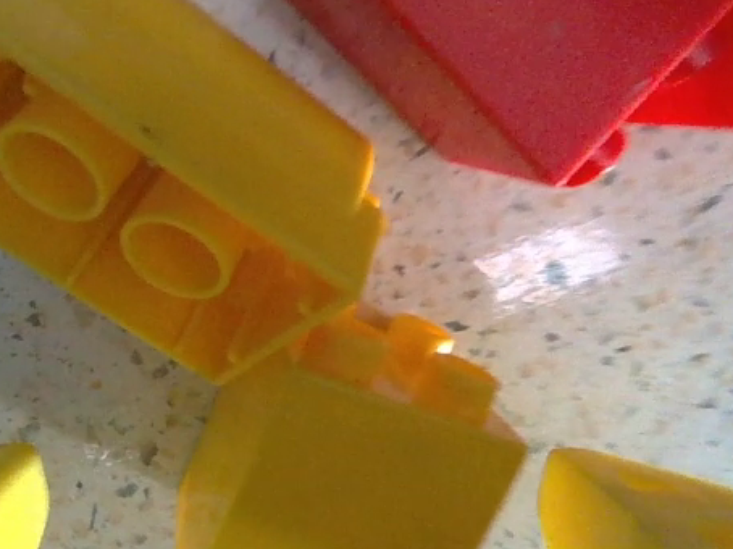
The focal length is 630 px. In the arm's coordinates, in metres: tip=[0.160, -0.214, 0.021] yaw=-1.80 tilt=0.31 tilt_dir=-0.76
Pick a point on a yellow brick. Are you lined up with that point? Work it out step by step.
Yellow brick: at (331, 507)
Where the gripper would land: (291, 478)
Gap right in the image ≈ 0.002 m
Gap up in the image ≈ 0.010 m (as if seen from straight overhead; perspective puts the point's pixel below the landing spot)
Image right, in the arm's axes = (cos(yaw), sin(yaw)) = (cos(-1.80), sin(-1.80)) = (-0.227, -0.974)
Image up, in the arm's axes = (-sin(yaw), cos(yaw)) = (0.974, -0.227)
Move = gap right × image right + gap up × image up = 0.002 × (-0.227, -0.974) + 0.010 × (0.974, -0.227) = (0.009, -0.004) m
Target = tip + move = (0.160, -0.214) + (0.009, -0.004) = (0.169, -0.218) m
Distance to move = √(0.009² + (-0.004)²) = 0.010 m
Lined up (within 0.02 m)? 0.010 < 0.02, so yes
